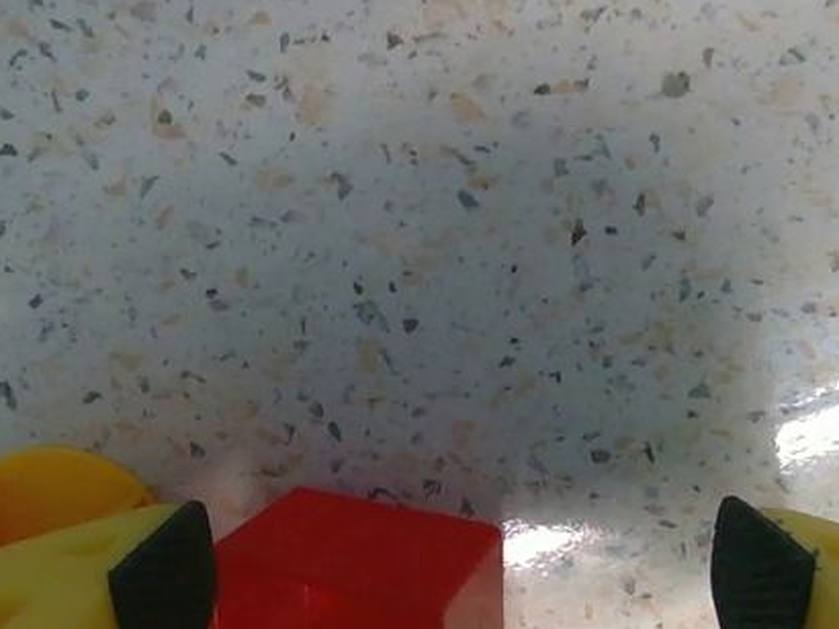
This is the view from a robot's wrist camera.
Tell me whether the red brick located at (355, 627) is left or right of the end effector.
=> Confirmed: left.
